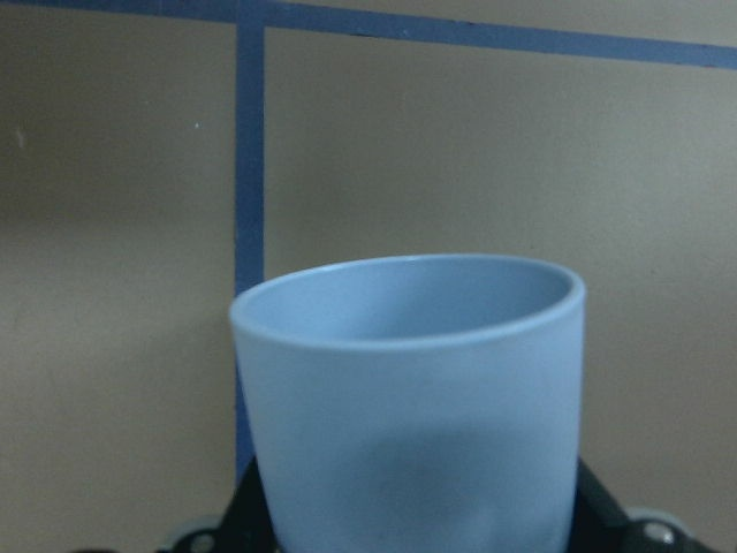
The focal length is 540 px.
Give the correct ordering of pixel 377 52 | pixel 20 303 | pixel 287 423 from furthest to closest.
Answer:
pixel 377 52
pixel 20 303
pixel 287 423

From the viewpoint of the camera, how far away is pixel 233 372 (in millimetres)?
184

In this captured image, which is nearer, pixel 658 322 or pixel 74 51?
pixel 74 51

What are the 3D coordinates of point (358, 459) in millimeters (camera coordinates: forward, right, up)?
(118, -3, -40)

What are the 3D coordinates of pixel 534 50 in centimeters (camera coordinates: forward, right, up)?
(21.1, 6.5, 8.9)

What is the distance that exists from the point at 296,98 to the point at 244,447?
124 millimetres

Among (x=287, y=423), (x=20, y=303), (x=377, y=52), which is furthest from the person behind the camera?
(x=377, y=52)

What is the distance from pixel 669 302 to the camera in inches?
8.42

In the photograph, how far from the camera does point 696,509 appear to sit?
211 millimetres

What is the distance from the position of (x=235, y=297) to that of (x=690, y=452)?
0.186 meters

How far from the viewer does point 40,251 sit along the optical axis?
0.577 ft

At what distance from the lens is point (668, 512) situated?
20.8 centimetres

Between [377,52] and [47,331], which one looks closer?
[47,331]

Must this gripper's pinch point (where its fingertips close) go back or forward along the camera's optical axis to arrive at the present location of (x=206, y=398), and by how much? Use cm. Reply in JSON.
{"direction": "forward", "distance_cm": 2.2}

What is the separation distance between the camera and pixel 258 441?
0.133 meters

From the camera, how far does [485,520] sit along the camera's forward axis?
0.406 ft

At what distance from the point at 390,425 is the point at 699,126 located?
0.636ft

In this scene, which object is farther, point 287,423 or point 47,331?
point 47,331

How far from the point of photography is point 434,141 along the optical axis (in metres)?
0.201

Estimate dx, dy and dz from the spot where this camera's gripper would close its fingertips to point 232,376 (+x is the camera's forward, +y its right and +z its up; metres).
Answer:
(0.024, -0.059, 0.023)

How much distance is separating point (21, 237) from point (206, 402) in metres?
0.081

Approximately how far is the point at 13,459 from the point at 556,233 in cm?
20.5

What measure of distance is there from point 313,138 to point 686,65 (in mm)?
160

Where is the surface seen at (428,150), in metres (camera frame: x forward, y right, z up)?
(0.201, 0.022, 0.047)

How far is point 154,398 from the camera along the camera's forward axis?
0.179 meters

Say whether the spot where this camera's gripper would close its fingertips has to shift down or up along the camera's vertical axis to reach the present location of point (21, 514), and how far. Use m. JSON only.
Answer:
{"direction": "down", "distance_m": 0.018}

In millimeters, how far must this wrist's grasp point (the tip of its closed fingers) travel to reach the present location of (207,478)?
71
